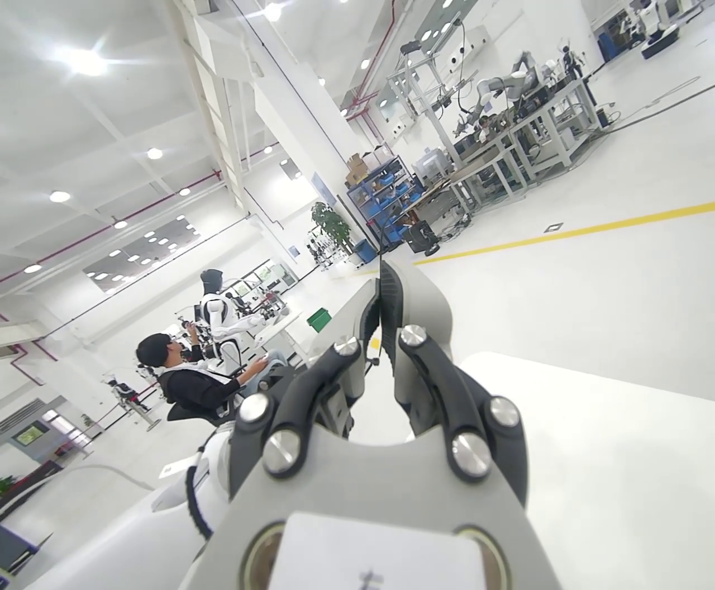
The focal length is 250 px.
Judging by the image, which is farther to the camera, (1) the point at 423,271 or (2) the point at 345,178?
(2) the point at 345,178

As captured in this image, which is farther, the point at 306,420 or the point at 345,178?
the point at 345,178

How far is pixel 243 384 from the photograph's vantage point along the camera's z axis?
1825 millimetres

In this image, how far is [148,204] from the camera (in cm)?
559.6

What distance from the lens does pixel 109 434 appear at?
4.412 meters

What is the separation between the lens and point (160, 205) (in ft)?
18.879

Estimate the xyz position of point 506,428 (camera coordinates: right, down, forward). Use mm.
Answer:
(32, 39, 63)

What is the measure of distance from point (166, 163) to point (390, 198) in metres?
4.687

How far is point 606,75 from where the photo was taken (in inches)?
173.74

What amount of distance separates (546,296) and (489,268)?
30.22 inches

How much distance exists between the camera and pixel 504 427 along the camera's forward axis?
0.208 ft

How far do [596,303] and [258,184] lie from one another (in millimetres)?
7066

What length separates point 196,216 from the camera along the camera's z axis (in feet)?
20.118

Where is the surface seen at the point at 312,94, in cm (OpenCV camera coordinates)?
(-111.9, -306.2, 419.6)

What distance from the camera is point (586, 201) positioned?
7.182 feet

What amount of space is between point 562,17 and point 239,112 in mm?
6229

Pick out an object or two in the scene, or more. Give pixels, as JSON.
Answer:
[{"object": "zip tie", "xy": [379, 246]}]

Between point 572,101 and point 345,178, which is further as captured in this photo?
point 345,178
